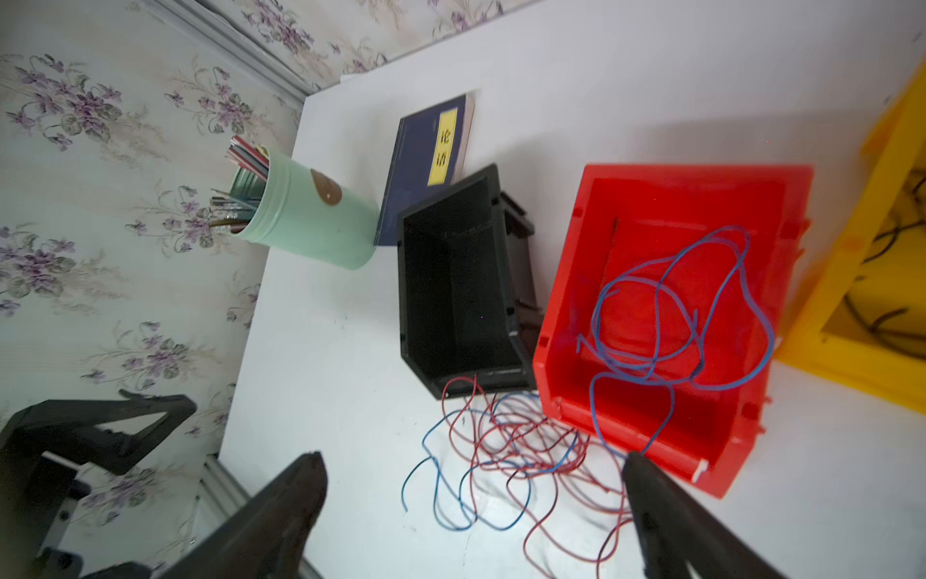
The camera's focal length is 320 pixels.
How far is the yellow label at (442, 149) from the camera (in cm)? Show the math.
True span ≈ 9.1 cm
Opposite edges: (436, 183), (449, 110)
Apparent span = √((449 − 436)² + (183 − 110)²) = 74 px
Depth = focal length × true span / apparent span = 320 × 9.1 / 74 = 39.4 cm
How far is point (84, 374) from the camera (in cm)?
51.0
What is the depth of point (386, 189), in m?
0.47
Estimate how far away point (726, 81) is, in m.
0.27
